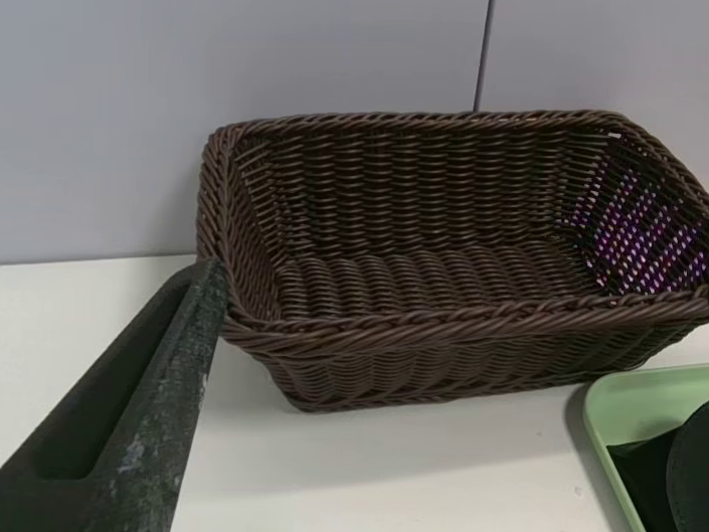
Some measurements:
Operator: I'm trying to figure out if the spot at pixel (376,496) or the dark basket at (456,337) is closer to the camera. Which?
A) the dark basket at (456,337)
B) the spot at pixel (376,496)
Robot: A) the dark basket at (456,337)
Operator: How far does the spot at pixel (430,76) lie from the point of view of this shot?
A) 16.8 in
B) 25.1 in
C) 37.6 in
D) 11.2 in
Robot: A) 16.8 in
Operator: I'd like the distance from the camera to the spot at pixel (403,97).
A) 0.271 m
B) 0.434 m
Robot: B) 0.434 m
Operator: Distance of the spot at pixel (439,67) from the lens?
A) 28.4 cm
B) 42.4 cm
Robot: B) 42.4 cm
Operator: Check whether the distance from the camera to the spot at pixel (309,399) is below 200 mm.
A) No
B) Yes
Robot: A) No
